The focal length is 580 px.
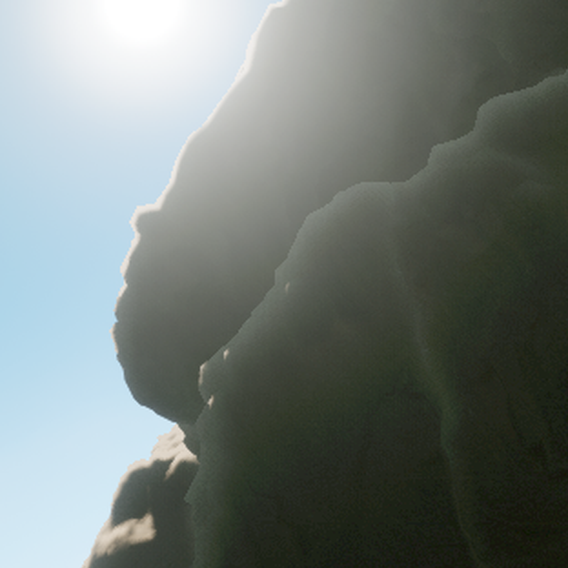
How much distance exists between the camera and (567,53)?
40.5m

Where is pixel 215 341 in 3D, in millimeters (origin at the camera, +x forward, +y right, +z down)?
(40983, -4980, 4080)

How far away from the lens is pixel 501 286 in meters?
14.8

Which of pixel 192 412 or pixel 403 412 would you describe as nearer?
pixel 403 412

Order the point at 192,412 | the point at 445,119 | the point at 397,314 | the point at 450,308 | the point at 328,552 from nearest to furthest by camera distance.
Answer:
the point at 450,308 < the point at 328,552 < the point at 397,314 < the point at 445,119 < the point at 192,412

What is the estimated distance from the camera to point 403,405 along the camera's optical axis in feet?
56.4

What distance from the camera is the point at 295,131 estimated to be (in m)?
35.0

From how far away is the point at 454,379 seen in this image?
47.6 feet

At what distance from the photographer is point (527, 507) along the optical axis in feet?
46.4

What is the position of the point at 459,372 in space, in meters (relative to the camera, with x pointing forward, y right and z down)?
(14.48, 4.23, 2.16)

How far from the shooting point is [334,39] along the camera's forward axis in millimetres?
36733

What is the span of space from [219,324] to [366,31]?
829 inches

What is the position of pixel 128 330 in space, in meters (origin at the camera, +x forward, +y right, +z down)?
(45.54, -12.52, 3.70)

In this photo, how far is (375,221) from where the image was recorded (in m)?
18.2

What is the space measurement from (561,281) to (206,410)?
1118cm

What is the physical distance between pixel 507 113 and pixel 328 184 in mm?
14230

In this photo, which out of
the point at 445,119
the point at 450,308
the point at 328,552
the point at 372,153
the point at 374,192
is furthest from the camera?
the point at 445,119

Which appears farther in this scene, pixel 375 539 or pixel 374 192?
pixel 374 192

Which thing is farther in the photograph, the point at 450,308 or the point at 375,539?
the point at 375,539

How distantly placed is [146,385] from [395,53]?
30.2 meters

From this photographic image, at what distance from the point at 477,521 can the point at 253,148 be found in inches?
1073

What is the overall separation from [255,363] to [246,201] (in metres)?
22.0

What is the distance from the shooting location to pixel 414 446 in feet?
56.3
